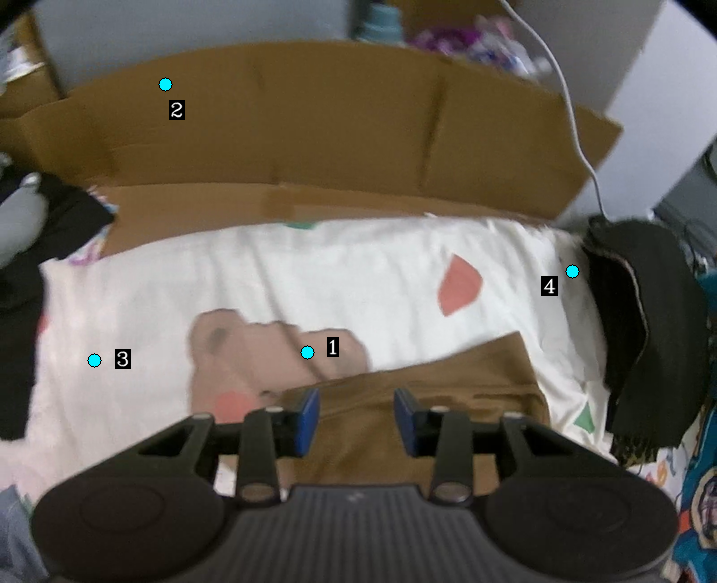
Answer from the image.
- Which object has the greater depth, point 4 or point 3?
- Probably point 4.
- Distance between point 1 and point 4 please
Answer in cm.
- The distance is about 37.4 centimetres.
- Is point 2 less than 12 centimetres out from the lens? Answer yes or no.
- No.
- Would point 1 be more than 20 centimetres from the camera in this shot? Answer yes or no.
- Yes.
